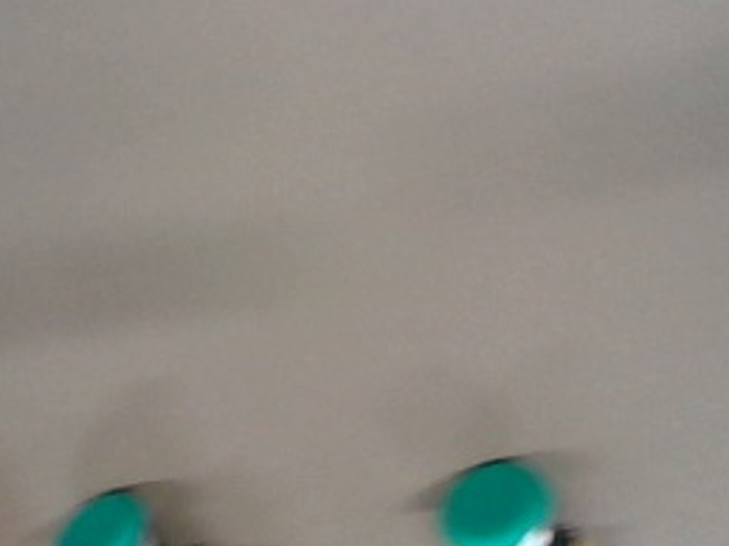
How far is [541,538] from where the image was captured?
374 mm

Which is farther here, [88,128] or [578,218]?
[578,218]

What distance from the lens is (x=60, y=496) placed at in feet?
1.264

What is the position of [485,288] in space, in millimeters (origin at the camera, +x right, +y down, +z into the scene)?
(39, 5, 361)

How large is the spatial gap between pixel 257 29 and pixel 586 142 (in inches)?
4.22

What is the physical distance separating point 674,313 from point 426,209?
3.64 inches

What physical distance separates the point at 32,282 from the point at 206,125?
0.079 meters

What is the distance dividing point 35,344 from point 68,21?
0.110 meters

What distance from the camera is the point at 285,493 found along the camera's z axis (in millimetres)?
392

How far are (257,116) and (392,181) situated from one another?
0.047 metres

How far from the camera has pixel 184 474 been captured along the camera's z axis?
1.263ft

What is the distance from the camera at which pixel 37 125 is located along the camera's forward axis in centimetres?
32.4

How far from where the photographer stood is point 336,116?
0.331 m

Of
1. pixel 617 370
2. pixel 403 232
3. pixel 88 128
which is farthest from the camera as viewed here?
pixel 617 370

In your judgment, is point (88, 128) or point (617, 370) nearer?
point (88, 128)

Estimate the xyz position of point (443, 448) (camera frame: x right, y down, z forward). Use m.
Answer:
(0.027, 0.061, 0.388)

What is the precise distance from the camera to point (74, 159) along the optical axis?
32.9cm

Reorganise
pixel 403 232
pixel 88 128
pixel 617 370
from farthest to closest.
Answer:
pixel 617 370, pixel 403 232, pixel 88 128

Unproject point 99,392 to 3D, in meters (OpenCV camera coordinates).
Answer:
(-0.090, 0.040, 0.367)

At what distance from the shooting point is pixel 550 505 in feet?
1.232

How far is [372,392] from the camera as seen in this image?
1.233 feet

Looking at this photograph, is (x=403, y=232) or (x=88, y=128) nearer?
(x=88, y=128)

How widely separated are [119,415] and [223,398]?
3.6 centimetres
